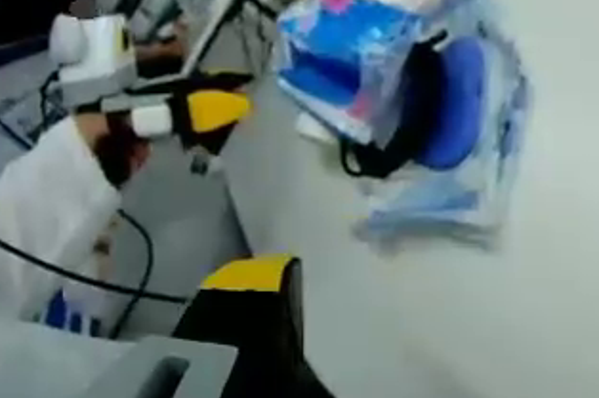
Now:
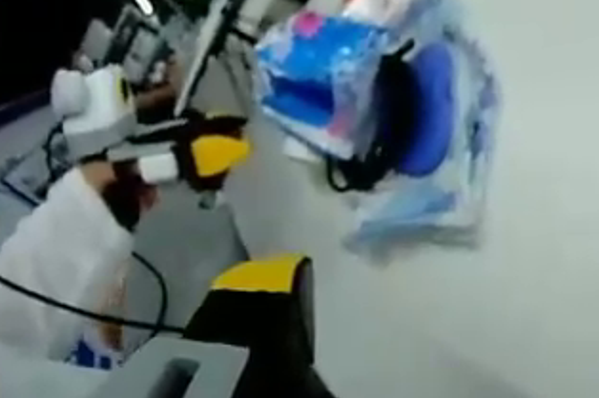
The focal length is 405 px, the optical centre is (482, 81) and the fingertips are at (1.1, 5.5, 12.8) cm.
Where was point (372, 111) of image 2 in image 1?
[397, 98]
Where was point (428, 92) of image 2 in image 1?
[456, 85]
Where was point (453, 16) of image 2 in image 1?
[488, 12]
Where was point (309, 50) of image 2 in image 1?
[336, 27]
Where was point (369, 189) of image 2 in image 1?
[384, 177]
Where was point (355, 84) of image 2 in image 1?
[384, 69]
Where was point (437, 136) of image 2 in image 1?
[464, 131]
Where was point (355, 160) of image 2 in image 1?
[373, 146]
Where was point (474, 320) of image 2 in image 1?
[485, 323]
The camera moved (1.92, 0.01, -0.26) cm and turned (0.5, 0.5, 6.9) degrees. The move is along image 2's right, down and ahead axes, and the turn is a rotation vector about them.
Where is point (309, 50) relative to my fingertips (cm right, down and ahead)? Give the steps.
Match in image 1: (336, 27)
Lens distortion: too large to triangulate
Depth: about 32.2 cm
Right of the camera: about -14.7 cm
Down from the camera: about -2.6 cm
From the fingertips = (right, down, depth) - fingertips = (-14.7, -2.6, 32.2) - (1.1, 5.5, 12.8) = (-15.8, -8.1, 19.4) cm
Between the fingers? no
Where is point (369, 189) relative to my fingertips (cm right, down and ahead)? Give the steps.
Match in image 1: (384, 177)
Lens distortion: too large to triangulate
Depth: about 28.1 cm
Right of the camera: about -8.3 cm
Down from the camera: about 8.0 cm
From the fingertips = (right, down, depth) - fingertips = (-8.3, 8.0, 28.1) - (1.1, 5.5, 12.8) = (-9.4, 2.5, 15.3) cm
Between the fingers? no
